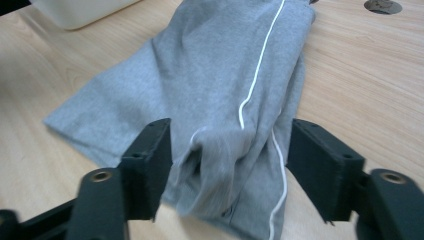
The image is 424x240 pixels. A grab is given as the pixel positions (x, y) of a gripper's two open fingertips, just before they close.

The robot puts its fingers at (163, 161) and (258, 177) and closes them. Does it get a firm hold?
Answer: Yes

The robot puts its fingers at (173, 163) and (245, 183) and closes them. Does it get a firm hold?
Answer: Yes

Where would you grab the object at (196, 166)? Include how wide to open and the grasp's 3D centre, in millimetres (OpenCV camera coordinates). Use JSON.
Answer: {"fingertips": [[185, 143], [257, 178]], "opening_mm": 63, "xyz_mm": [5, 30, 164]}

